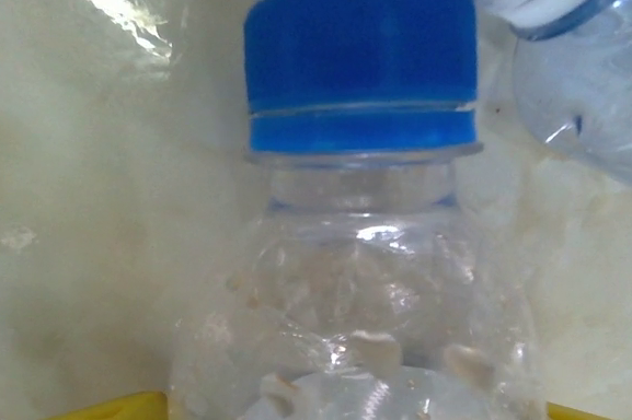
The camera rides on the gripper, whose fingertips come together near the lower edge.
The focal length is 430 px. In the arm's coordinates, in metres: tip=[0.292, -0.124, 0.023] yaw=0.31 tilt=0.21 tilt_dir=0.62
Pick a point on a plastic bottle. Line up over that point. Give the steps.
Plastic bottle: pixel (356, 375)
Going straight down, the gripper lands at: (325, 383)
Gap right in the image: about -0.001 m
Gap up in the image: about 0.024 m
Image right, in the arm's axes = (cos(yaw), sin(yaw)) = (cos(0.31), sin(0.31)) = (0.952, 0.305)
Image up, in the arm's axes = (-sin(yaw), cos(yaw)) = (-0.305, 0.952)
Move = gap right * image right + gap up * image up = -0.001 * (0.952, 0.305) + 0.024 * (-0.305, 0.952) = (-0.008, 0.023) m
New position = tip + move = (0.292, -0.124) + (-0.008, 0.023) = (0.284, -0.101) m
Distance to move = sqrt((-0.008)^2 + 0.023^2) = 0.024 m
Lined up already (within 0.02 m)? 0.024 >= 0.02, so no
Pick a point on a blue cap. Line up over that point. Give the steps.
Blue cap: pixel (354, 72)
Going straight down, the gripper lands at: (325, 383)
Gap right in the image: about 0.000 m
Gap up in the image: about 0.069 m
Image right, in the arm's axes = (cos(yaw), sin(yaw)) = (cos(0.31), sin(0.31)) = (0.952, 0.305)
Image up, in the arm's axes = (-sin(yaw), cos(yaw)) = (-0.305, 0.952)
Move = gap right * image right + gap up * image up = 0.000 * (0.952, 0.305) + 0.069 * (-0.305, 0.952) = (-0.021, 0.066) m
New position = tip + move = (0.292, -0.124) + (-0.021, 0.066) = (0.271, -0.058) m
Distance to move = sqrt((-0.021)^2 + 0.066^2) = 0.069 m
Lined up already (within 0.02 m)? 0.069 >= 0.02, so no
